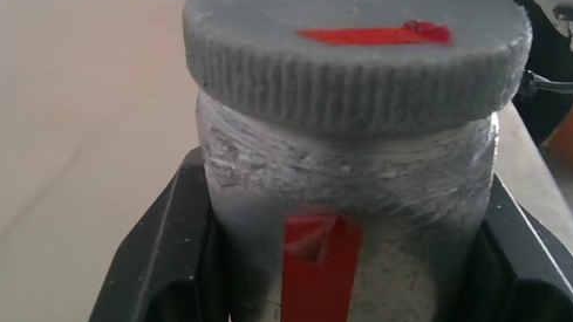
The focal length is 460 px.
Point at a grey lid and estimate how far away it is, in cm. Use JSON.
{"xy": [441, 98], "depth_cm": 5.3}
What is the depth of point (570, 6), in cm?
26.9
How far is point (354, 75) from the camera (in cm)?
5.1
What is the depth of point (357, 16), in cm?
6.1
